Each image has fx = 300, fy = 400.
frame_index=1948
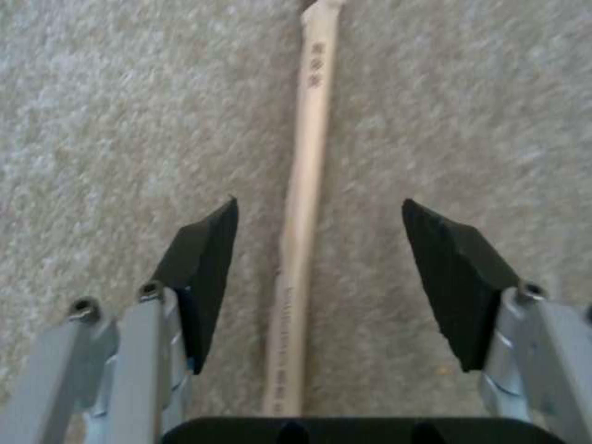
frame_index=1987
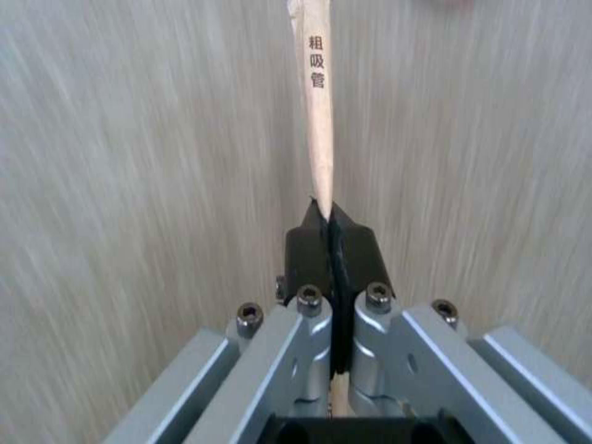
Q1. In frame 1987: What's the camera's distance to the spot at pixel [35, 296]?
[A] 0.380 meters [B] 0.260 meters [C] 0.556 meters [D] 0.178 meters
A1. [D]

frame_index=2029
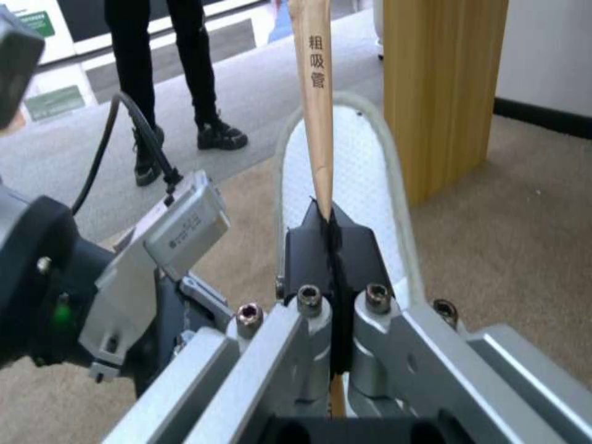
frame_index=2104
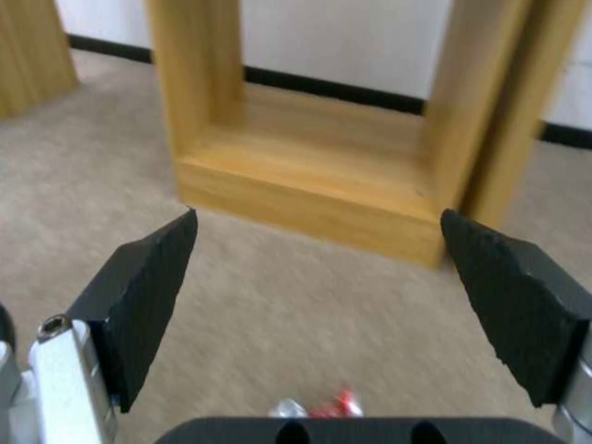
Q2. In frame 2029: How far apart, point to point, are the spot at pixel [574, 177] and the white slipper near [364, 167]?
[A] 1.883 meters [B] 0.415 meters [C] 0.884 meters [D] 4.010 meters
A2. [C]

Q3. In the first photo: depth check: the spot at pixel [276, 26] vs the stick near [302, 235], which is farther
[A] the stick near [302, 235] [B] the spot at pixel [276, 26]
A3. [B]

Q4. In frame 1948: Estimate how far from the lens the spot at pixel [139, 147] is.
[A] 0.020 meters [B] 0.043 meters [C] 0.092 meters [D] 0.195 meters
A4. [D]

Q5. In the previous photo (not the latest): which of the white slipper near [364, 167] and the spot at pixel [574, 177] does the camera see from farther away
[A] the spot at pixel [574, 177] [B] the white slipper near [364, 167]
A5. [A]

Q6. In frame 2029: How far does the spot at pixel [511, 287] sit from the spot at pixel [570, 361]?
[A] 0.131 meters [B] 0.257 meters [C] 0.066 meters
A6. [A]

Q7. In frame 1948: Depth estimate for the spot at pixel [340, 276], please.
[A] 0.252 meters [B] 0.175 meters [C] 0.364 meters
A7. [B]

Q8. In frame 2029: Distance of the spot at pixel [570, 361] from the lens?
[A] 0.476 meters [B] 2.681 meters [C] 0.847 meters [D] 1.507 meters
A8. [A]

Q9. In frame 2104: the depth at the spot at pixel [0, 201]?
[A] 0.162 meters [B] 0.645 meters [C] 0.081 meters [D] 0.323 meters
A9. [B]

